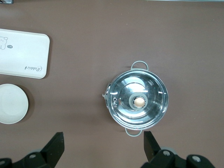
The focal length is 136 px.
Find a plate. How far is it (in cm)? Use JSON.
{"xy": [12, 104], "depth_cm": 67.6}
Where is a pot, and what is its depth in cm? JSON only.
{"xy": [138, 102], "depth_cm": 48.7}
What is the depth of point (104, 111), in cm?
67.4
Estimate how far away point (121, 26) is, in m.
0.659
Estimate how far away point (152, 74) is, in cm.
53.9
